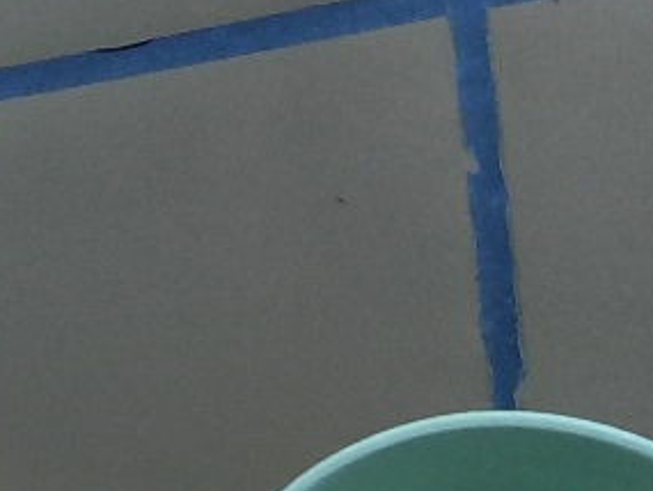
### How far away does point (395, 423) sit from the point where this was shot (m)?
0.26 m

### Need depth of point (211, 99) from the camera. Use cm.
29 cm

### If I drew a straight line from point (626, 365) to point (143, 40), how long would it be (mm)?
157 mm

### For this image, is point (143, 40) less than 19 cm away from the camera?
no

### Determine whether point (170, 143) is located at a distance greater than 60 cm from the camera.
no

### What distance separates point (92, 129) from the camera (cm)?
30 cm

